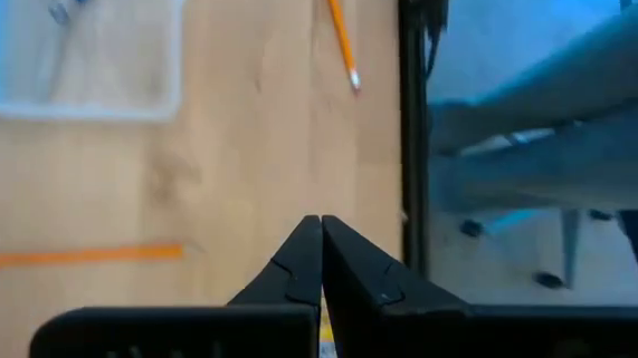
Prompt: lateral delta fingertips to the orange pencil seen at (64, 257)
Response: Left: 17.7 cm

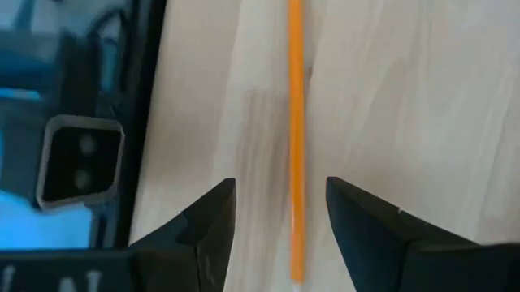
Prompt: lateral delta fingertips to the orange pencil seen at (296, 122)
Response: Right: 1.0 cm

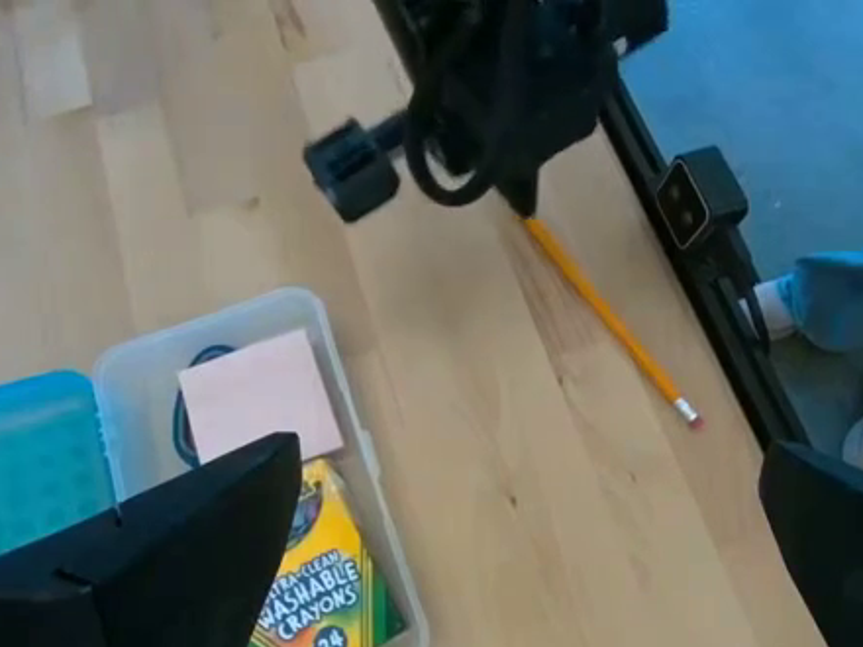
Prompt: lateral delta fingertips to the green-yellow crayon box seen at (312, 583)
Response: Left: 9.0 cm

